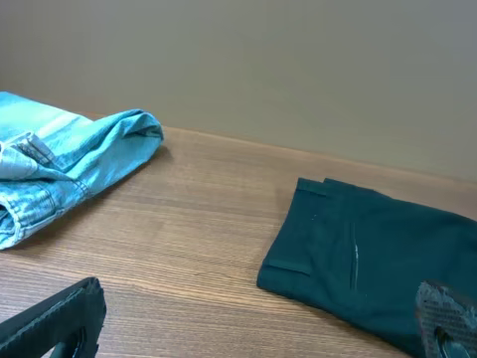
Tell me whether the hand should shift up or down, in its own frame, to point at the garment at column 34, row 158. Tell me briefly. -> Move the gripper down.
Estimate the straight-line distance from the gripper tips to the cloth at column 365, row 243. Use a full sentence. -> The separation between the fingertips and the cloth at column 365, row 243 measures 34.0cm.
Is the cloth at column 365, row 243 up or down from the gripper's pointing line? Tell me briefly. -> It's down in the gripper's frame.
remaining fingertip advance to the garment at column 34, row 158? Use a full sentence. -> Along the tool axis, the garment at column 34, row 158 sits beyond the tool tip by 21.5cm.
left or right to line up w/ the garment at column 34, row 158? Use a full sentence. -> To bring the tool in line with the garment at column 34, row 158, nudge it left.
